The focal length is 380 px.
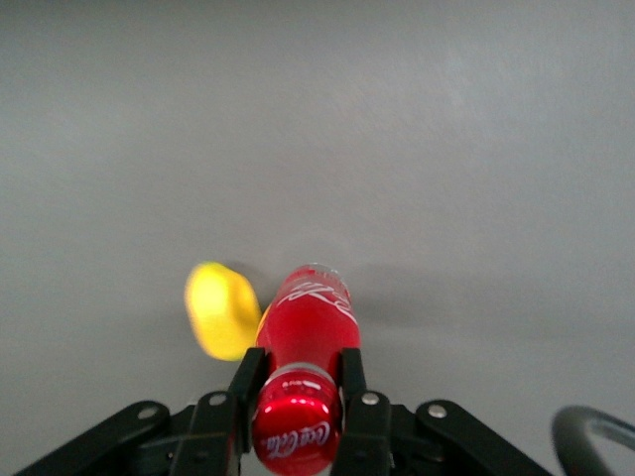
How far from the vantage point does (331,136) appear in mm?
326

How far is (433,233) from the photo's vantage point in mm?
329

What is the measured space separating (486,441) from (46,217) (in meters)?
0.396

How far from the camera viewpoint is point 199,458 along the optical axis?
0.082m

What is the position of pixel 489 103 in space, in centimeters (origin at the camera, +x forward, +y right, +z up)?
(31.6, 14.0, 11.3)

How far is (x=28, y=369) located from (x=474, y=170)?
452mm

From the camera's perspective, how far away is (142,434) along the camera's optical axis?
99 mm

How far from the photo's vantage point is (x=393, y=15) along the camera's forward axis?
314mm

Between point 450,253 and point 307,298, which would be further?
point 450,253

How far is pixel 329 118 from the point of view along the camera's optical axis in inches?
12.79

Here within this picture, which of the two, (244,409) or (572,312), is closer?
(244,409)

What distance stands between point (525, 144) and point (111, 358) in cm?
41.7

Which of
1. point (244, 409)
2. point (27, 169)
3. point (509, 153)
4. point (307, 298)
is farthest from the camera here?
point (27, 169)

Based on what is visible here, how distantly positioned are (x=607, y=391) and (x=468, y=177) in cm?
22.6

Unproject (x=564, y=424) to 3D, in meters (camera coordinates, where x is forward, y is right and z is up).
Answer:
(0.338, 0.216, -0.167)

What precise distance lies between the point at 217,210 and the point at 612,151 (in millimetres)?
337

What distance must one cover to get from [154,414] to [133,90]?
0.313 m

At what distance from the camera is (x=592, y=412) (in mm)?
336

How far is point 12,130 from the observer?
342mm

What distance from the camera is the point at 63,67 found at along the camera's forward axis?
1.096ft

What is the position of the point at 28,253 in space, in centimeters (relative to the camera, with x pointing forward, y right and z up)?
(35.2, -27.3, -1.4)

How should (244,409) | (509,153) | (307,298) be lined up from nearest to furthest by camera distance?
(244,409), (307,298), (509,153)

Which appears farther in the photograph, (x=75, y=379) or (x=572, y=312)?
(x=75, y=379)
